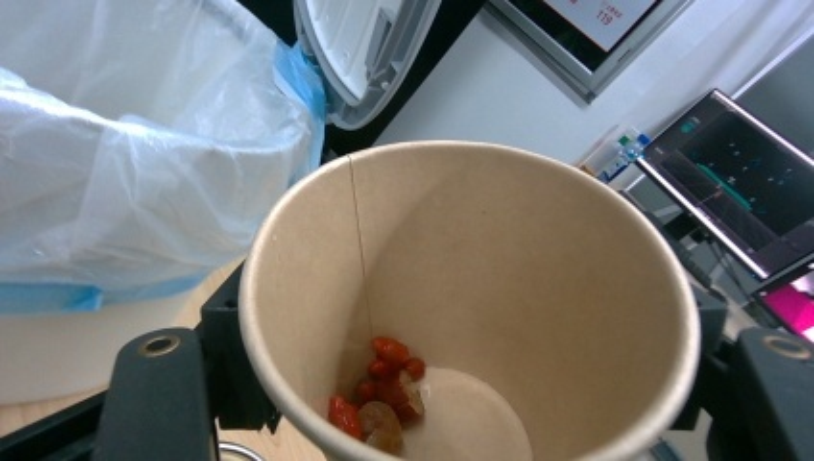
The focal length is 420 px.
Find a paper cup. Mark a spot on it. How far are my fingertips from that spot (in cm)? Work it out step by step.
Where the fingertips would meet: at (438, 254), depth ~ 11.2 cm
Paper cup: at (469, 308), depth ~ 13.2 cm
Ahead = object depth - fingertip depth = 13.2 - 11.2 = 2.0 cm
Right of the fingertips ~ 1.1 cm
Down from the fingertips ~ 1.8 cm
Straight-line distance = sqrt(ahead**2 + right**2 + down**2) = sqrt(2.0**2 + 1.1**2 + 1.8**2) = 2.9 cm
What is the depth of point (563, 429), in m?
0.096
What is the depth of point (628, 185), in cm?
189.3
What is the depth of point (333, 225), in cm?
9.5
